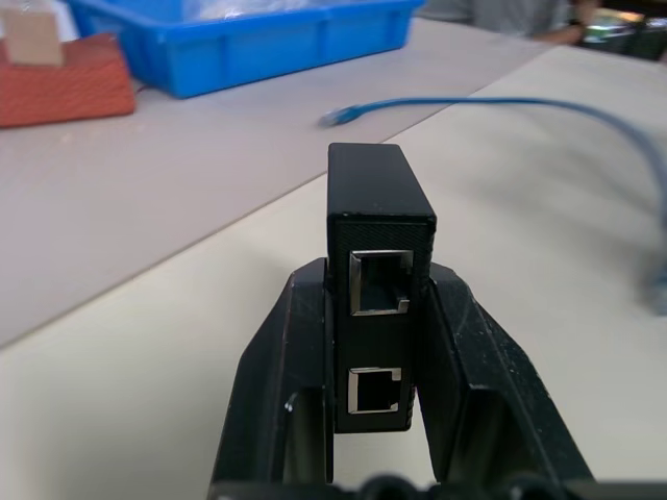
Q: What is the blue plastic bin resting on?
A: The table
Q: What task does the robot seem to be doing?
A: Probably connecting a network cable
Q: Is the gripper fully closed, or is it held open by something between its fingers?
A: Held partly open, gripping an object
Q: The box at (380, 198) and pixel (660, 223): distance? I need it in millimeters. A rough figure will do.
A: It's about 236 millimetres.
